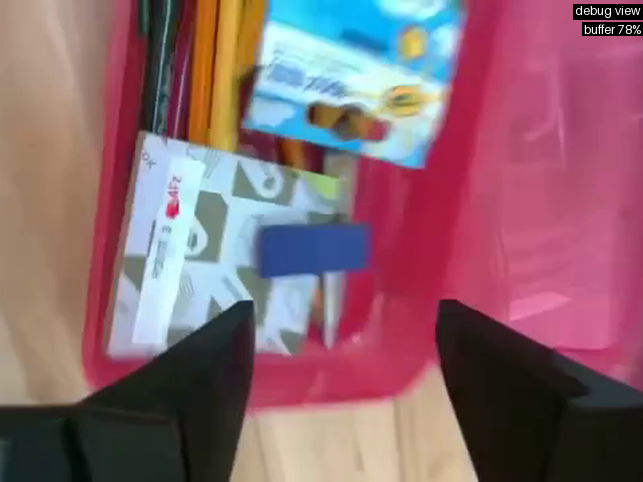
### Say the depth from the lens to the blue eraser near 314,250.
~16.2 cm.

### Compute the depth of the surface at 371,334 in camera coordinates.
~20.7 cm.

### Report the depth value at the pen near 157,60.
~13.0 cm.

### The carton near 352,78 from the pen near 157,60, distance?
~6.2 cm.

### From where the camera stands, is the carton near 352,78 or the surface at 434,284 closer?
The carton near 352,78.

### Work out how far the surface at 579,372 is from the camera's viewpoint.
~6.9 cm.

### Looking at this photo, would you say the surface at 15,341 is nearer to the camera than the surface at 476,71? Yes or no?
Yes.

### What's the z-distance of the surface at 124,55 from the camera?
~13.0 cm.

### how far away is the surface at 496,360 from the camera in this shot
~7.7 cm.

